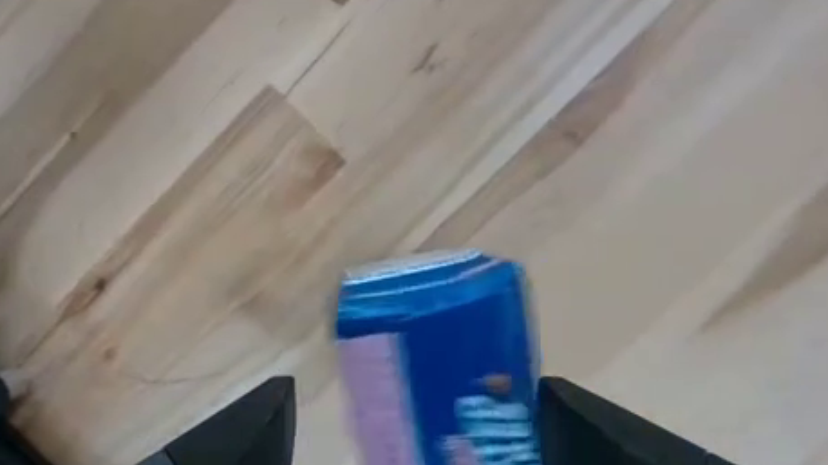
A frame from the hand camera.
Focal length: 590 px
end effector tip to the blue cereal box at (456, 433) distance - 1.2 centimetres.
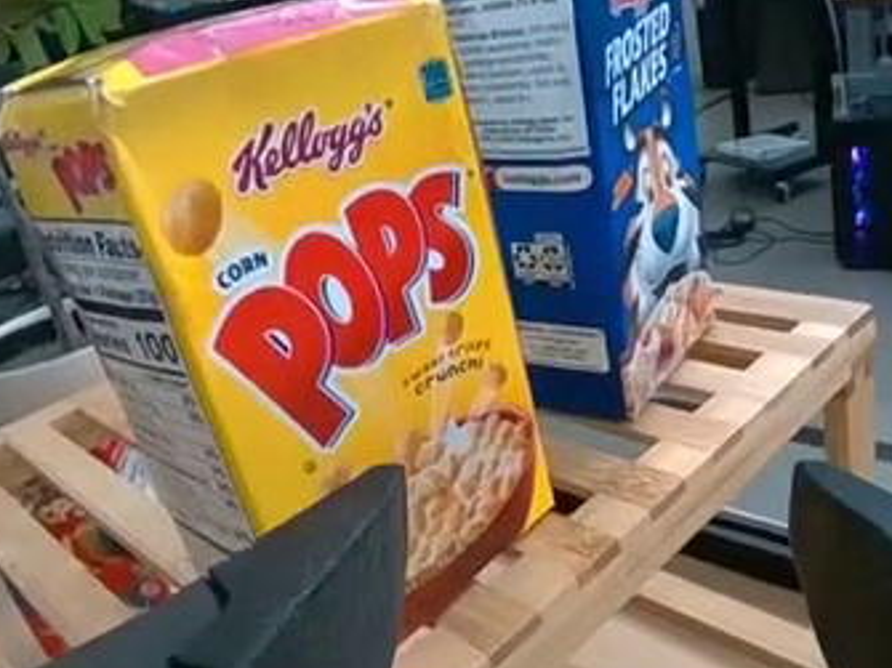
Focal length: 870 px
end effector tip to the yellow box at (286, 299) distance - 7.3 centimetres.
